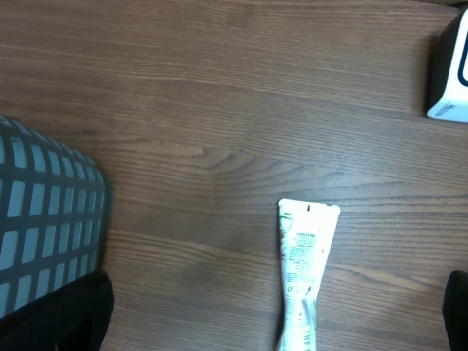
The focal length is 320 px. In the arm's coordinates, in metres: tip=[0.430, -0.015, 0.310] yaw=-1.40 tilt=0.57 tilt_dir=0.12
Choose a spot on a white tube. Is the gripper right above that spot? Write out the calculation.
White tube: pixel (307, 218)
Where the gripper would land: (263, 229)
Error right in the picture ≈ 0.054 m
Error up in the picture ≈ 0.016 m
Picture right, in the arm's axes = (cos(yaw), sin(yaw)) = (cos(-1.40), sin(-1.40)) = (0.170, -0.985)
Picture up, in the arm's axes = (-sin(yaw), cos(yaw)) = (0.985, 0.170)
Move = error right × picture right + error up × picture up = 0.054 × (0.170, -0.985) + 0.016 × (0.985, 0.170) = (0.025, -0.050) m
Goal = tip + move = (0.430, -0.015) + (0.025, -0.050) = (0.455, -0.065) m
Length of the move = √(0.025² + (-0.050)²) = 0.056 m
Lined up (within 0.02 m)? 0.056 ≥ 0.02, so no
